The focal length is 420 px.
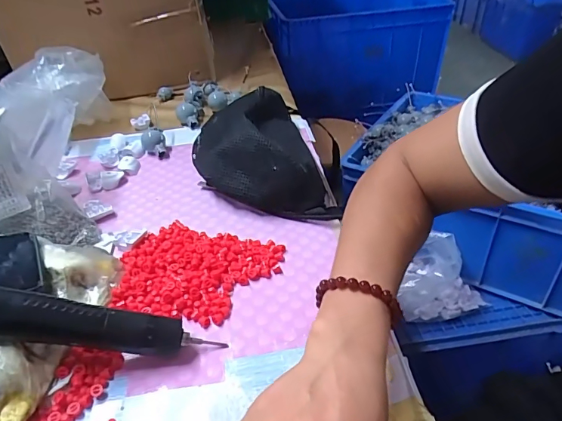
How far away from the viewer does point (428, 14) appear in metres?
1.709

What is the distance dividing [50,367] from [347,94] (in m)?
1.387

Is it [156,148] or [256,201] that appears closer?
[256,201]

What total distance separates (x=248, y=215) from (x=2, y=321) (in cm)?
28.3

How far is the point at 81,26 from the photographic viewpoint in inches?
35.70

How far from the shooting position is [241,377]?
356 millimetres

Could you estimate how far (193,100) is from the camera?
31.71 inches

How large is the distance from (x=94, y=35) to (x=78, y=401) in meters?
0.818

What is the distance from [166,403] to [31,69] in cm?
66.2

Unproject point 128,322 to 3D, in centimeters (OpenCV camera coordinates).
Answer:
(-12.9, 9.5, 35.5)

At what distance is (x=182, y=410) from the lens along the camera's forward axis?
336mm

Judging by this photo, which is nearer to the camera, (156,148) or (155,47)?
(156,148)

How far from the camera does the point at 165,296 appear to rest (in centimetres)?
41.7

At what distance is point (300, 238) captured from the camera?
0.490 metres

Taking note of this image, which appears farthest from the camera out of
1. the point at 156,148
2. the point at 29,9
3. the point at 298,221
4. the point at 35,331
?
the point at 29,9

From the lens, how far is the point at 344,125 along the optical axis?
1499 millimetres

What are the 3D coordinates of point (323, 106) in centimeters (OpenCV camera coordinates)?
(15.1, -36.9, 150.7)

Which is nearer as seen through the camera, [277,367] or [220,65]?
[277,367]

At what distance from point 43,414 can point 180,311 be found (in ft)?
0.444

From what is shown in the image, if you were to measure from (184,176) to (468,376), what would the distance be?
0.681 metres

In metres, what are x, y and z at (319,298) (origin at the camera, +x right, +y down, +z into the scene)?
(0.028, 0.065, 0.311)

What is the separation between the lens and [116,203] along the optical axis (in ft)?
1.920

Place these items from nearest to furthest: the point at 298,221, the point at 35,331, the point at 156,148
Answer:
the point at 35,331, the point at 298,221, the point at 156,148
